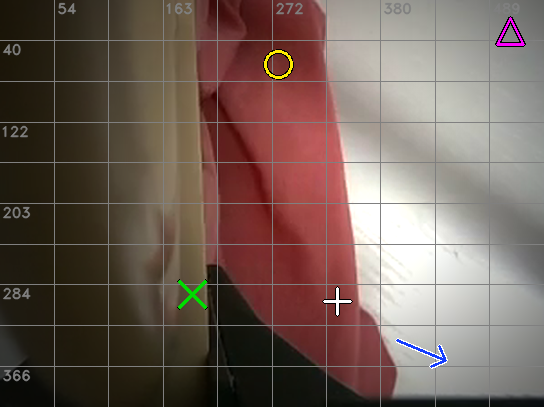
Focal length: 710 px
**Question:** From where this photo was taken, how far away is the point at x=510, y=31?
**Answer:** approximately 38.4 centimeters

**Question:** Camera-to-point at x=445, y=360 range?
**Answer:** approximately 37.1 centimeters

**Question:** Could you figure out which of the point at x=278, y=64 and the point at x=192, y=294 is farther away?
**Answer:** the point at x=278, y=64

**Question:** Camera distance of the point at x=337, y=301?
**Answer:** approximately 34.2 centimeters

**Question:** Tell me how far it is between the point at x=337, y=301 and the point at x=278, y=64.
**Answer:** approximately 12.1 centimeters

